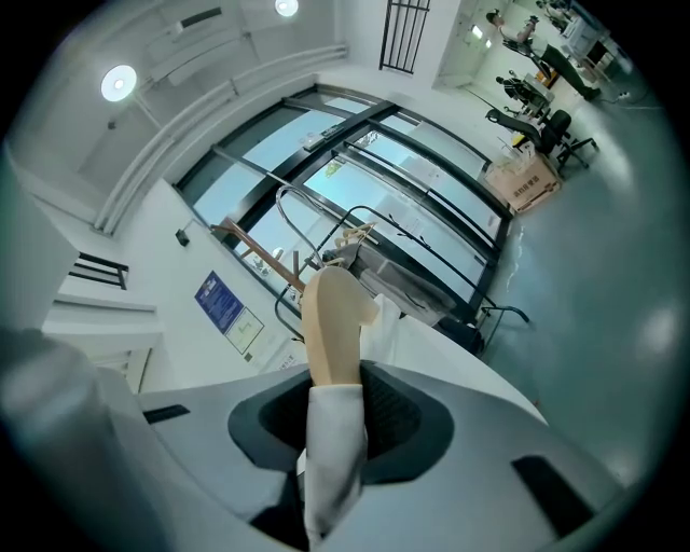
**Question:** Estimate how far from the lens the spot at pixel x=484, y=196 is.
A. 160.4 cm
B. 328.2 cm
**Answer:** A.

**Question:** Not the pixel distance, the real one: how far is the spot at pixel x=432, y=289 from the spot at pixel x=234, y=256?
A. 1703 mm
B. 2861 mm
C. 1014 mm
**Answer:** A.

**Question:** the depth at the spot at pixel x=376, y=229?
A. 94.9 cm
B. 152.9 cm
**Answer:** B.

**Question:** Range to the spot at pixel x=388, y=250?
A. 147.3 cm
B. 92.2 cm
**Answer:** A.

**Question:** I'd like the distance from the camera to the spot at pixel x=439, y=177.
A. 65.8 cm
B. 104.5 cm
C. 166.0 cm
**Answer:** C.

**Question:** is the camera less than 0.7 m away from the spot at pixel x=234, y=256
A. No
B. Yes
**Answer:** A.

